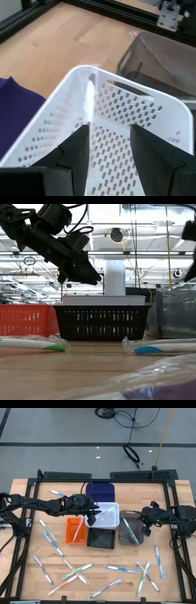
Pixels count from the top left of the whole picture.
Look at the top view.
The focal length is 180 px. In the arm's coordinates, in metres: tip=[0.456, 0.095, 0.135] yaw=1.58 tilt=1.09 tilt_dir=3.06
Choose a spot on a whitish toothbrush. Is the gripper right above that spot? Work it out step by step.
Whitish toothbrush: at (88, 103)
Spot straight below the gripper: (82, 190)
Offset right in the image ≈ -0.004 m
Offset up in the image ≈ 0.073 m
Image right, in the arm's axes = (cos(yaw), sin(yaw)) = (cos(1.58), sin(1.58)) = (-0.009, 1.000)
Image up, in the arm's axes = (-sin(yaw), cos(yaw)) = (-1.000, -0.009)
Move = offset right · image right + offset up · image up = -0.004 · (-0.009, 1.000) + 0.073 · (-1.000, -0.009) = (-0.073, -0.005) m
New position = tip + move = (0.456, 0.095) + (-0.073, -0.005) = (0.383, 0.090) m
Length of the move = √((-0.073)² + (-0.005)²) = 0.073 m
Lined up (within 0.02 m)? 0.073 ≥ 0.02, so no
